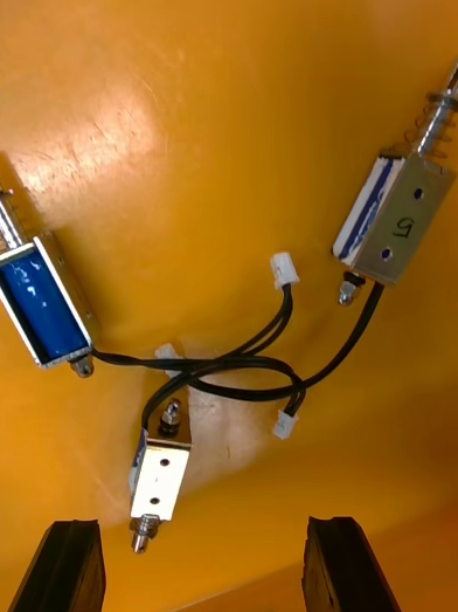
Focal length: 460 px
Say how far the surface at (25, 272) is from the surface at (157, 468).
=> 6.6cm
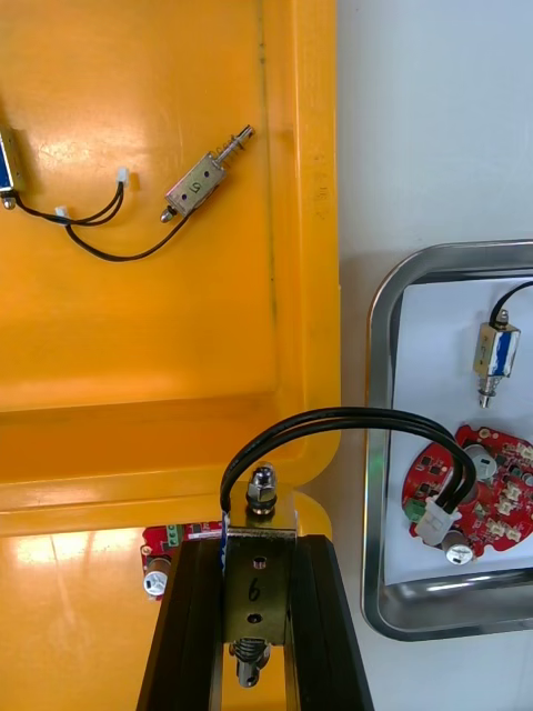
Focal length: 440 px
Say how far the surface at (77, 617) is from the surface at (124, 362).
=> 19.3cm
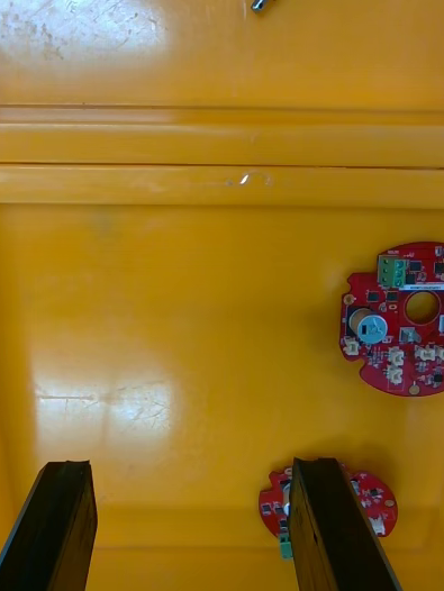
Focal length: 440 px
Say how far the surface at (351, 262) is from the surface at (340, 293).
=> 2.0cm
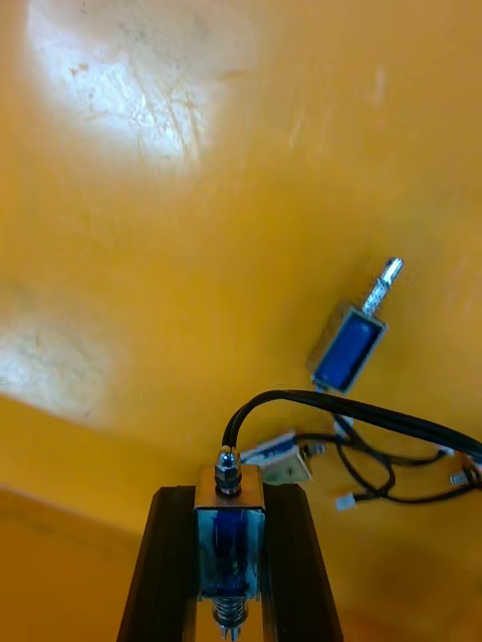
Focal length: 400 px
Say how far the surface at (40, 182) is from the surface at (254, 20).
=> 9.0cm
